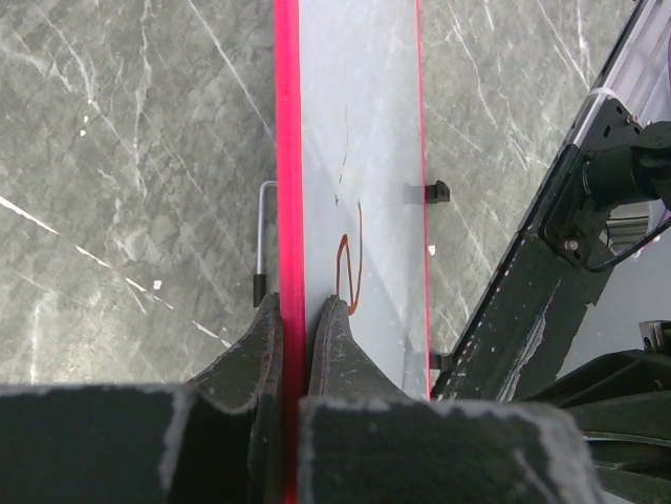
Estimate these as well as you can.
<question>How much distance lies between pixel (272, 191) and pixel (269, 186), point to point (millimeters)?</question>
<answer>5</answer>
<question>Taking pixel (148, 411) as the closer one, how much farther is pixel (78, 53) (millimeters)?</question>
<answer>288</answer>
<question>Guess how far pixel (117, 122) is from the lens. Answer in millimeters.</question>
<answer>330</answer>
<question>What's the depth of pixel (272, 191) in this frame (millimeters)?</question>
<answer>375</answer>
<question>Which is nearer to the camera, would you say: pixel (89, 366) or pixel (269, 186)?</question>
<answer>pixel (89, 366)</answer>
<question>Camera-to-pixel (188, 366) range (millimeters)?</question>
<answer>341</answer>
